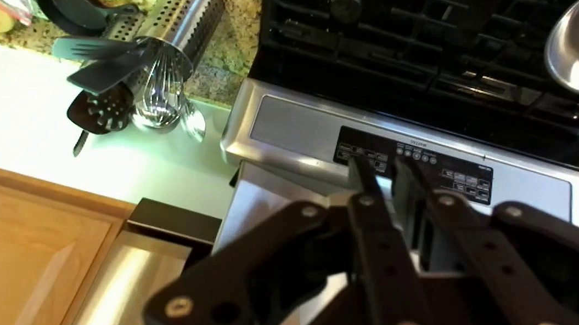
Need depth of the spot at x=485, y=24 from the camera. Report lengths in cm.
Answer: 67.9 centimetres, roughly.
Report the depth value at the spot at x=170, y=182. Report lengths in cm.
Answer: Close to 88.8 centimetres.
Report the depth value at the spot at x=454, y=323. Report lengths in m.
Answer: About 0.081 metres.
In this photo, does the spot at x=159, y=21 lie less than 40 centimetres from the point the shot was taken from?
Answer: No.
